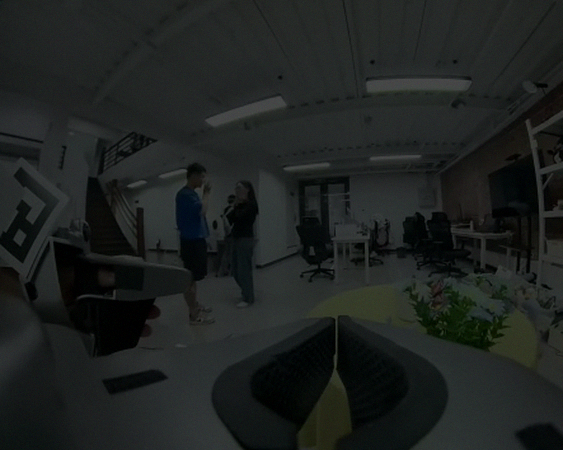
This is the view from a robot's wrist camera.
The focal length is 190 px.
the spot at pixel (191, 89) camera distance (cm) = 268
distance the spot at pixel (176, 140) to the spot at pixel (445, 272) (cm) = 621
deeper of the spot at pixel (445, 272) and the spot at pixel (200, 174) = spot at pixel (445, 272)
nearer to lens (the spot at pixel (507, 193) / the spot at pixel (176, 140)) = spot at pixel (507, 193)
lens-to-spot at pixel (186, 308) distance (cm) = 271
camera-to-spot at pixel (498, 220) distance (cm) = 198
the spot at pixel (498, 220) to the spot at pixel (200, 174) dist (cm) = 461
